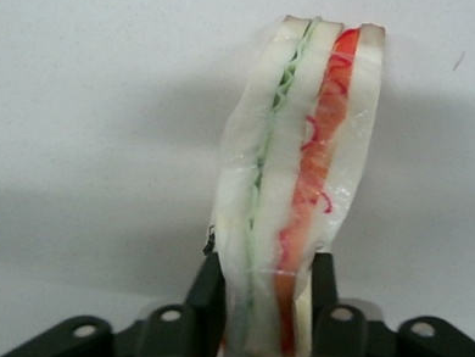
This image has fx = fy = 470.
The sandwich located at x=297, y=180: offset from the fingertips, in the hand frame? Report lengths in metres. Answer: Right: 0.009 m, up: 0.037 m, back: 0.007 m
